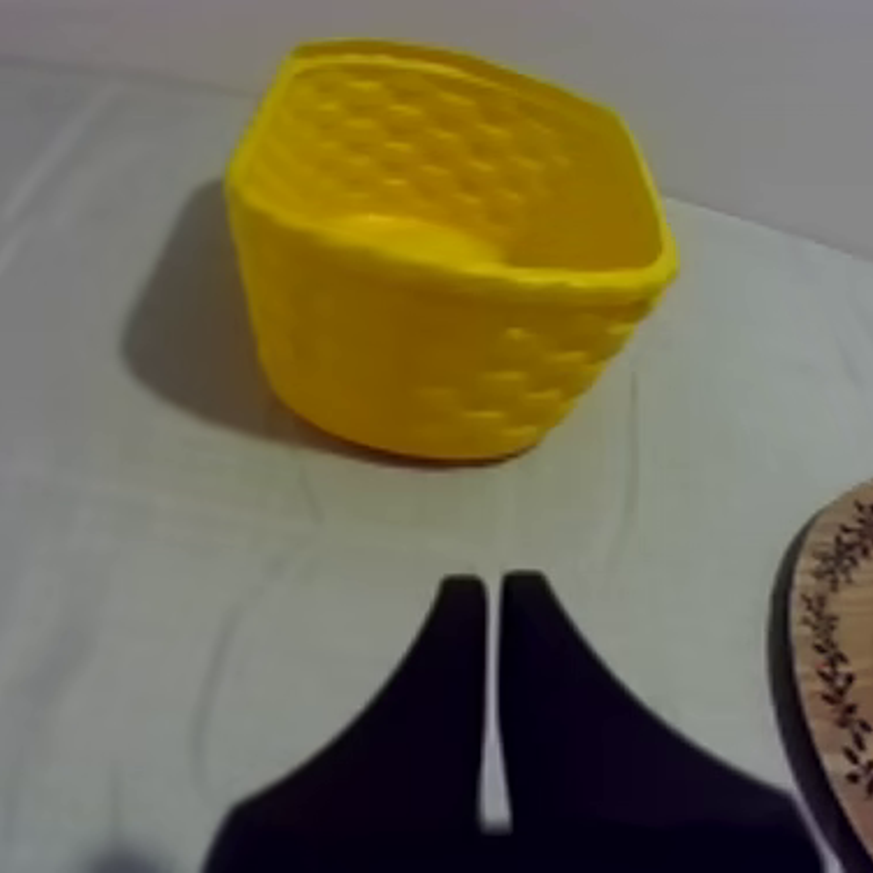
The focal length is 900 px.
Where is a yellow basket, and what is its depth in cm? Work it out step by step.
Location: (395, 328)
Endpoints: (229, 182), (633, 329)
Apparent span = sqrt((633 - 229)**2 + (329 - 182)**2) = 430 px
True span ~ 17.6 cm
Distance from the camera = focal length * true span / apparent span = 900 * 17.6 / 430 = 36.8 cm
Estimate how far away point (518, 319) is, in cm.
34.5
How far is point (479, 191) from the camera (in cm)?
53.2
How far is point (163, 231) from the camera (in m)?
0.504
